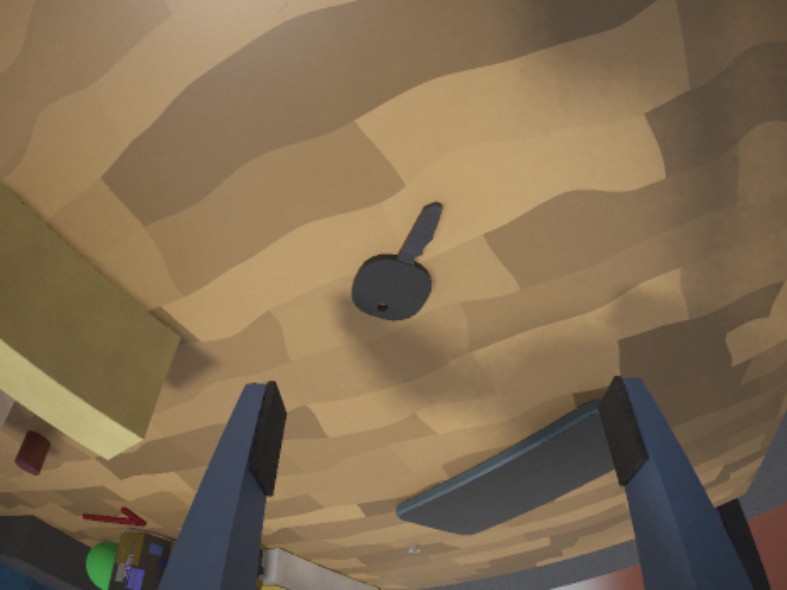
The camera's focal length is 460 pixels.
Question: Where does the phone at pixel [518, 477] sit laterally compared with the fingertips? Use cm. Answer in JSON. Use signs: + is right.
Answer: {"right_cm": 5.2}

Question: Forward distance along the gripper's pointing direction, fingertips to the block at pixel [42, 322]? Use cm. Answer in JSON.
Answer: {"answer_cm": 1.3}

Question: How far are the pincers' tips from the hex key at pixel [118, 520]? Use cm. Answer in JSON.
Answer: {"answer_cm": 37.5}

